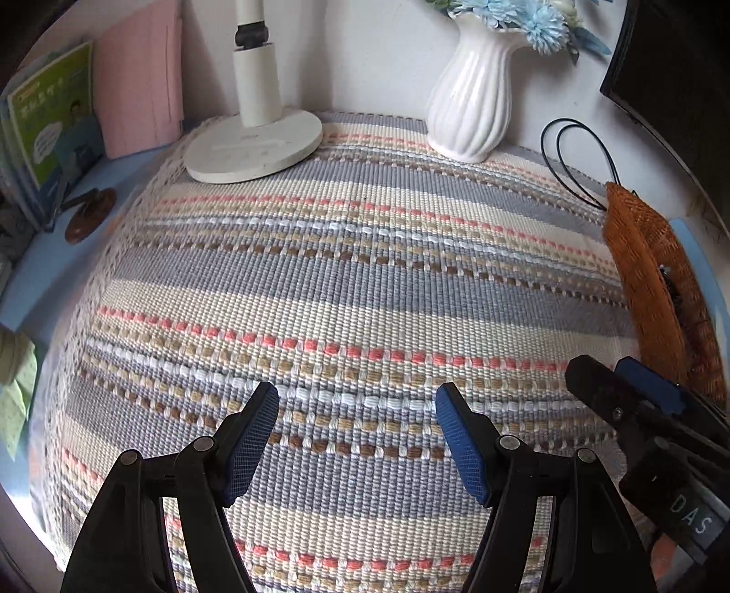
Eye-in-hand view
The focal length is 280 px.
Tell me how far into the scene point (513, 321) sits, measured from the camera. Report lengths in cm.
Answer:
17.9 cm.
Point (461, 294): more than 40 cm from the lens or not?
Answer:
nope
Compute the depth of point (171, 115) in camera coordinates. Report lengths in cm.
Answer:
About 25.0 cm from the camera.
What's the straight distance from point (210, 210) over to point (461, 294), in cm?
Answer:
Around 21.7 cm, point to point.
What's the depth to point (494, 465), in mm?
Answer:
I'd estimate 65 mm.
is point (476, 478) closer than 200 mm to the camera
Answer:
yep
